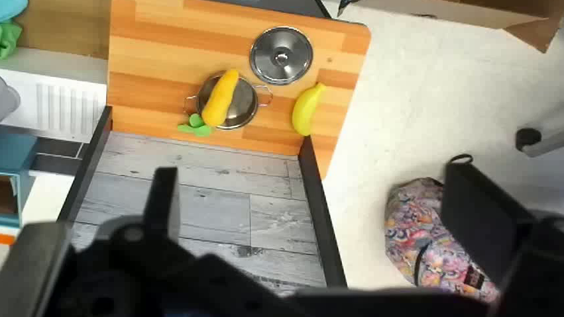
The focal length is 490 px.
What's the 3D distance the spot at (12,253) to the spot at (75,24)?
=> roughly 790 mm
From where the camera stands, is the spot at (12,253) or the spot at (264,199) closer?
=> the spot at (12,253)
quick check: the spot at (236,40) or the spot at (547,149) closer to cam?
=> the spot at (236,40)
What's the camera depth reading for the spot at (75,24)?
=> roughly 789 mm
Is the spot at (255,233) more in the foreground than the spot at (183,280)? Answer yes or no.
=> no
